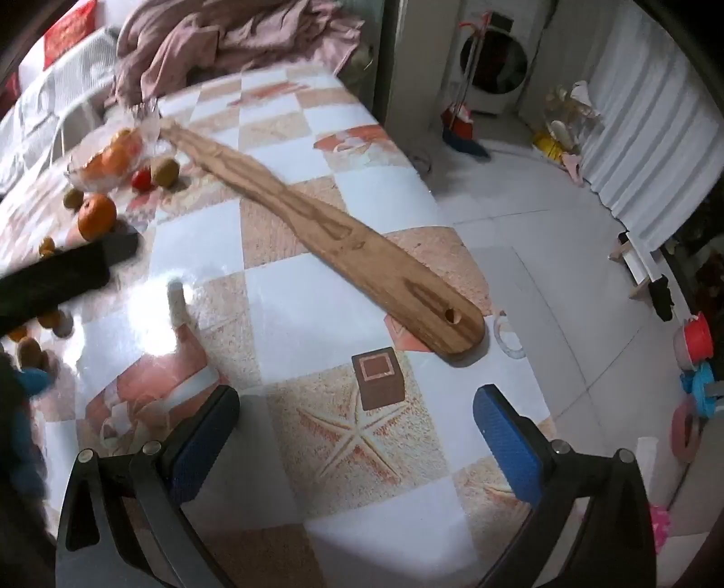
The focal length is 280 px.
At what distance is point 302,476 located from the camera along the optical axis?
99 millimetres

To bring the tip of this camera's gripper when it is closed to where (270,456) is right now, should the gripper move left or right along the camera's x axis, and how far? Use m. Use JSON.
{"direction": "left", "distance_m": 0.037}

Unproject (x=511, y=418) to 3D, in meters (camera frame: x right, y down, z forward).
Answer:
(0.052, 0.036, 0.077)

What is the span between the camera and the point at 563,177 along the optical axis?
1216 millimetres

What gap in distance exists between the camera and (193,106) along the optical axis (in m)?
0.251

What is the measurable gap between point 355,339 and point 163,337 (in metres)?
0.101

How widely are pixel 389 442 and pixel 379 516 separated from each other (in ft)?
0.111

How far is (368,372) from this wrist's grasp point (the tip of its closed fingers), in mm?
14

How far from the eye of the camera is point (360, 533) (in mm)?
88

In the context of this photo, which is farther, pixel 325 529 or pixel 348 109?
pixel 348 109

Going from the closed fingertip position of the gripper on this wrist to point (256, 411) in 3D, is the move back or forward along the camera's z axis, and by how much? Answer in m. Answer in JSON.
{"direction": "back", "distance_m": 0.020}

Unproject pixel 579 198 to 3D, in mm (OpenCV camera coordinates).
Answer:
(1324, -653, 1145)

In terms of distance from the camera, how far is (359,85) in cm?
85.2

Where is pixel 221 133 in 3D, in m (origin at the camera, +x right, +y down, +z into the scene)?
(-0.132, -0.173, 0.212)

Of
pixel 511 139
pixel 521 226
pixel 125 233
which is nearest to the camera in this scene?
pixel 125 233

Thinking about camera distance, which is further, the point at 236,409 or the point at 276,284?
the point at 276,284

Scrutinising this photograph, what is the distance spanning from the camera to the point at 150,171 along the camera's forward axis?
169 millimetres

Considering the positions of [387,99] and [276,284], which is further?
[387,99]

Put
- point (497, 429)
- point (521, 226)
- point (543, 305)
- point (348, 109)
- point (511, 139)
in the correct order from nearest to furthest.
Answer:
point (497, 429)
point (348, 109)
point (543, 305)
point (521, 226)
point (511, 139)

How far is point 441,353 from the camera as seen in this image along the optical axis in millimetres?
117

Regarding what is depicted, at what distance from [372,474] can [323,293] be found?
0.087 metres

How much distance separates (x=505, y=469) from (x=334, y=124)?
0.271m

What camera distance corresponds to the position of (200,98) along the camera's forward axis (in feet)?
0.854

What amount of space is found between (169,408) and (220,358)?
0.122 feet

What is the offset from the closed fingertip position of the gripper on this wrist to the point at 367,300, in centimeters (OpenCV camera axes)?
(0.5, -4.1, 0.6)

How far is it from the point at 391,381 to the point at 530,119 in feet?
7.702

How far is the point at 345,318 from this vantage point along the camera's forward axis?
5.16 inches
